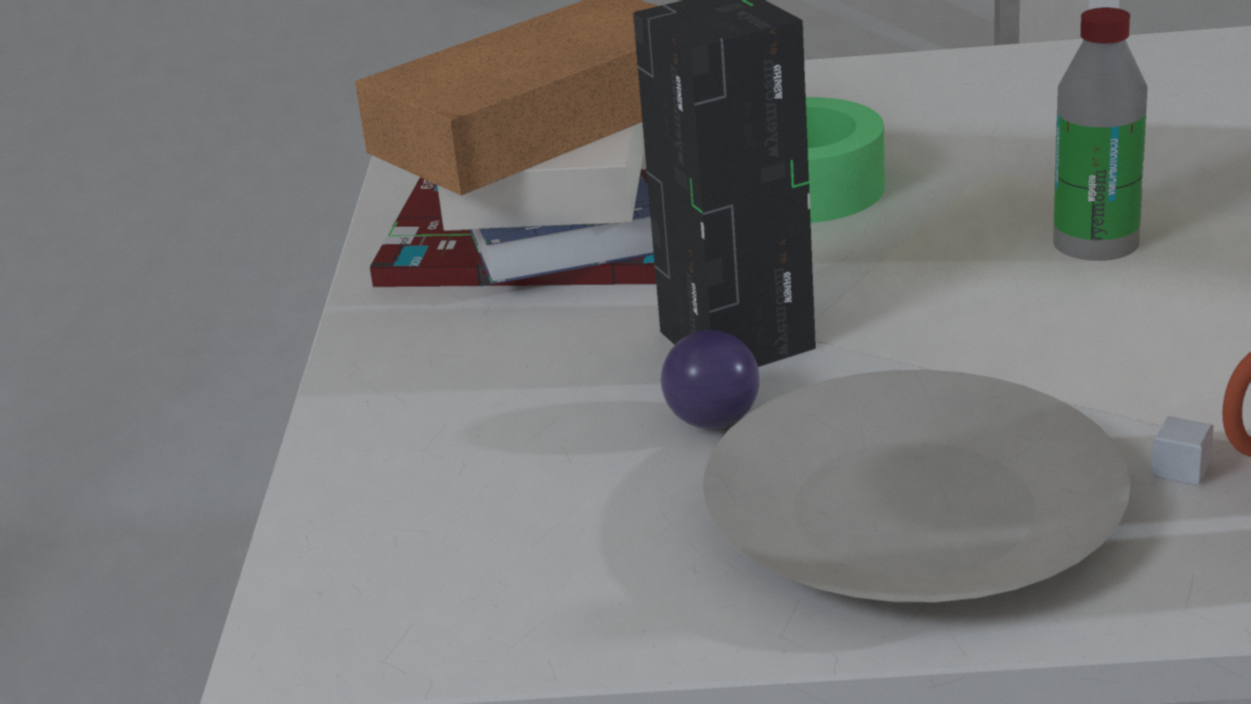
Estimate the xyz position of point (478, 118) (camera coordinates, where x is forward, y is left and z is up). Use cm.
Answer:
(118.2, 9.2, 14.6)

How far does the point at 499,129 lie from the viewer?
119.5 centimetres

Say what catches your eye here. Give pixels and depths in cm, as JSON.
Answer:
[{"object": "box", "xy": [728, 171], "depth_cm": 107.5}, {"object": "ball", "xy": [709, 379], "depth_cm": 105.1}]

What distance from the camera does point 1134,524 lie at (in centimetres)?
97.0

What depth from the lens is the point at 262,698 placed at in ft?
2.98

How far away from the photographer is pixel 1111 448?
99.2 cm

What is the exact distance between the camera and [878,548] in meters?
0.96

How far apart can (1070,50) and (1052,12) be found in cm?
168.1

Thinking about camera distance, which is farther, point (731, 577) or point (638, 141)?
point (638, 141)

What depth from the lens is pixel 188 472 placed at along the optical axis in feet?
8.77

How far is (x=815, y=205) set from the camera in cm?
130.7

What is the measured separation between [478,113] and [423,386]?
175 millimetres

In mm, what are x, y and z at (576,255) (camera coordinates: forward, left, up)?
(1245, 32, 63)

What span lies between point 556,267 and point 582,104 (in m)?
0.11

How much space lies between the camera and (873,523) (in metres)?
0.98

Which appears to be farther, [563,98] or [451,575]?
[563,98]

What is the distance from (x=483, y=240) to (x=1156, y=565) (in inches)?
19.93

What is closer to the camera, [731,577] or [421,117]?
[731,577]
